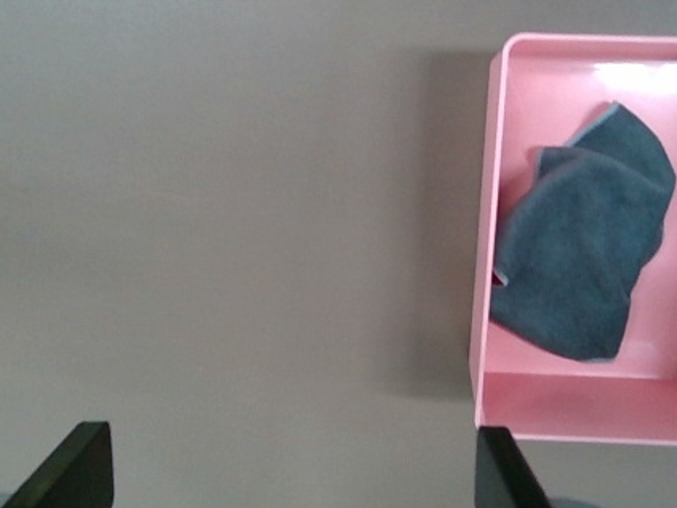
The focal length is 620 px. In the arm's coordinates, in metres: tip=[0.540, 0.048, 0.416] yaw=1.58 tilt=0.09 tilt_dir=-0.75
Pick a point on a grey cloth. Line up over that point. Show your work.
Grey cloth: at (578, 239)
Spot straight below the gripper: (353, 196)
Error right in the picture ≈ 0.200 m
Error up in the picture ≈ -0.034 m
Picture right, in the arm's axes = (cos(yaw), sin(yaw)) = (cos(1.58), sin(1.58)) = (-0.009, 1.000)
Picture up, in the arm's axes = (-sin(yaw), cos(yaw)) = (-1.000, -0.009)
Move = error right × picture right + error up × picture up = 0.200 × (-0.009, 1.000) + (-0.034) × (-1.000, -0.009) = (0.032, 0.200) m
New position = tip + move = (0.540, 0.048) + (0.032, 0.200) = (0.572, 0.248) m
Distance to move = √(0.032² + 0.200²) = 0.203 m
Lined up before moving (within 0.02 m)? 0.203 ≥ 0.02, so no
